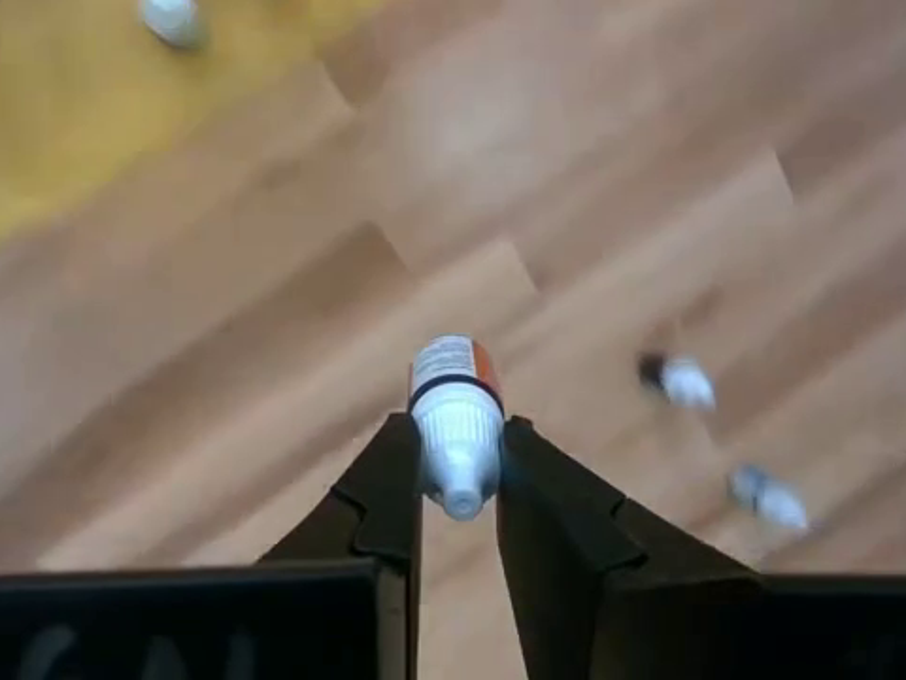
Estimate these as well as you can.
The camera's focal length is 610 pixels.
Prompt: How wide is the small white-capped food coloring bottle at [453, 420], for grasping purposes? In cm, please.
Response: About 1.4 cm.

